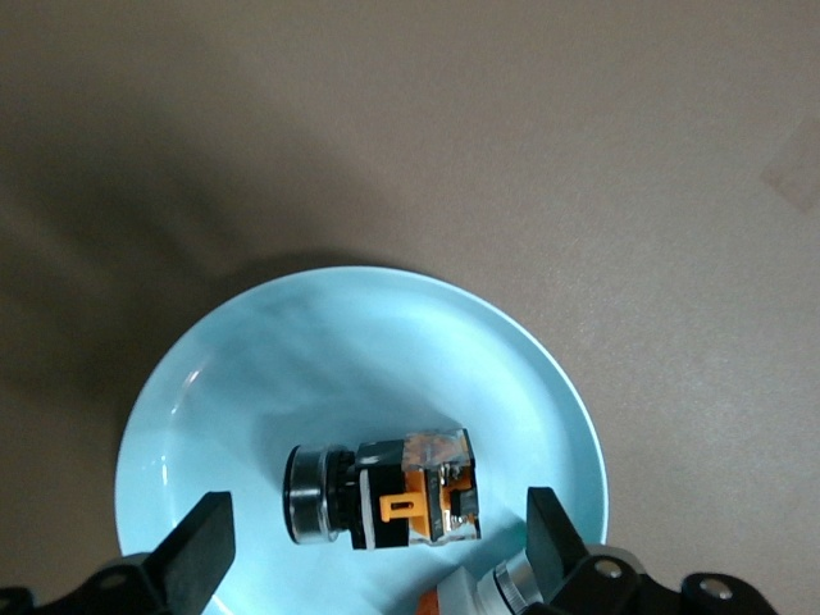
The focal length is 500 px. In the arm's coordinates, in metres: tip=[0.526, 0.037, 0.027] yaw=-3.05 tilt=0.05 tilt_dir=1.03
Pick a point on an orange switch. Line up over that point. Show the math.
Orange switch: pixel (385, 493)
Going straight down, the gripper lands at: (383, 496)
Offset right in the picture ≈ 0.000 m
Offset up in the picture ≈ 0.000 m
Picture right, in the arm's axes = (cos(yaw), sin(yaw)) = (cos(-3.05), sin(-3.05)) = (-0.996, -0.091)
Picture up, in the arm's axes = (-sin(yaw), cos(yaw)) = (0.091, -0.996)
Move = offset right × picture right + offset up × picture up = 0.000 × (-0.996, -0.091) + 0.000 × (0.091, -0.996) = (0.000, 0.000) m
Target = tip + move = (0.526, 0.037) + (0.000, 0.000) = (0.526, 0.037) m
Distance to move = √(0.000² + 0.000²) = 0.000 m
Already lined up (within 0.02 m)? 0.000 < 0.02, so yes
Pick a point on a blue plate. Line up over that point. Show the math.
Blue plate: pixel (372, 346)
Going straight down, the gripper lands at: (383, 496)
Offset right in the picture ≈ -0.006 m
Offset up in the picture ≈ 0.046 m
Picture right, in the arm's axes = (cos(yaw), sin(yaw)) = (cos(-3.05), sin(-3.05)) = (-0.996, -0.091)
Picture up, in the arm's axes = (-sin(yaw), cos(yaw)) = (0.091, -0.996)
Move = offset right × picture right + offset up × picture up = -0.006 × (-0.996, -0.091) + 0.046 × (0.091, -0.996) = (0.010, -0.045) m
Target = tip + move = (0.526, 0.037) + (0.010, -0.045) = (0.536, -0.008) m
Distance to move = √(0.010² + (-0.045)²) = 0.046 m
Already lined up (within 0.02 m)? 0.046 ≥ 0.02, so no
